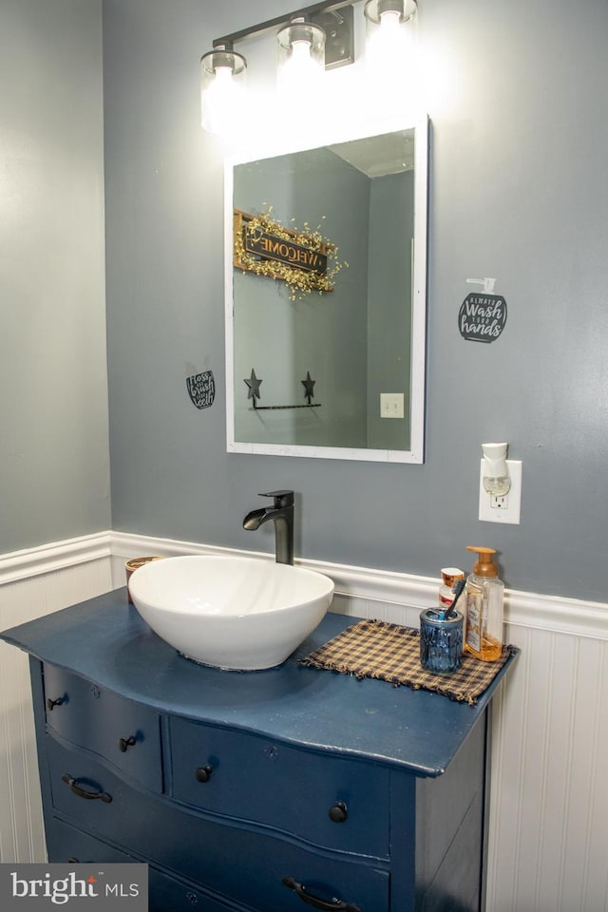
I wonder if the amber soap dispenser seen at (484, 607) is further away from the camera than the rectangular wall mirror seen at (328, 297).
no
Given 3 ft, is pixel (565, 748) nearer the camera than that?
no
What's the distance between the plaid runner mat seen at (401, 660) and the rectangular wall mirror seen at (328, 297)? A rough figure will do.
2 ft
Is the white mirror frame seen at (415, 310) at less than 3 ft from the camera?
no
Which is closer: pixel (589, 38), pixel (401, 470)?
pixel (589, 38)
